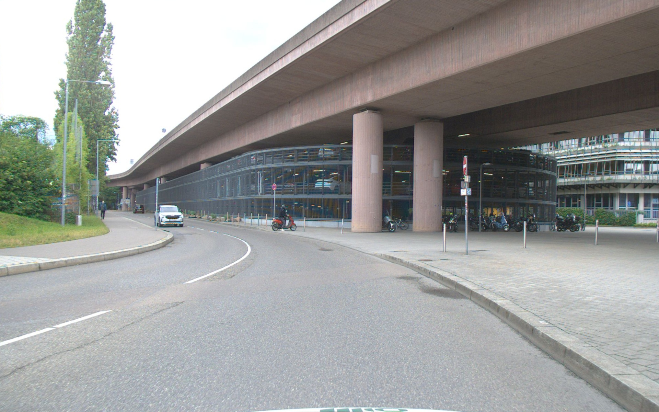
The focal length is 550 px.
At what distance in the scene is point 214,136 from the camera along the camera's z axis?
6895 centimetres

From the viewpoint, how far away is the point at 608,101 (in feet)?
120

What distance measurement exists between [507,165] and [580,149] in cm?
3900

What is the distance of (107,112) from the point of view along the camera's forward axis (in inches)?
2885

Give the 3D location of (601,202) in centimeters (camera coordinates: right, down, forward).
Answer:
(3798, 2, 7884)

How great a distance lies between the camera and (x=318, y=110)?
1632 inches

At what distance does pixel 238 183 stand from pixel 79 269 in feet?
142

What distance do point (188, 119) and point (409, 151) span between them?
33.9 metres

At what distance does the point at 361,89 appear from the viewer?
35497 millimetres

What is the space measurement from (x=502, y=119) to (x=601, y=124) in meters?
7.78

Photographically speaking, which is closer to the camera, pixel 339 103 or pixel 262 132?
pixel 339 103

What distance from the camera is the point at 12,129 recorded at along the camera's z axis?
3172 centimetres

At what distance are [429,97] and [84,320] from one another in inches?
1071

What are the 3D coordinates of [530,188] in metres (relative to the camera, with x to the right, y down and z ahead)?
(17.14, -1.21, 48.65)

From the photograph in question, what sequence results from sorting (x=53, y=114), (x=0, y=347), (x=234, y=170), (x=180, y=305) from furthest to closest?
(x=53, y=114)
(x=234, y=170)
(x=180, y=305)
(x=0, y=347)

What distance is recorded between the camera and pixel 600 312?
7449 mm

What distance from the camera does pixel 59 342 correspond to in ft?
19.7

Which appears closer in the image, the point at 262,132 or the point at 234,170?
the point at 262,132

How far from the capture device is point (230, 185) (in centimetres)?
5907

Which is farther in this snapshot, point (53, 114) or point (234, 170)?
point (53, 114)

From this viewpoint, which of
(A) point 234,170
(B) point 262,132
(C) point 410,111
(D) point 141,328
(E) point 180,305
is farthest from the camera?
(A) point 234,170

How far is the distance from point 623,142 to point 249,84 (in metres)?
54.7

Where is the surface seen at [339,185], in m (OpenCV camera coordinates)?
(0.39, -1.28, 44.78)
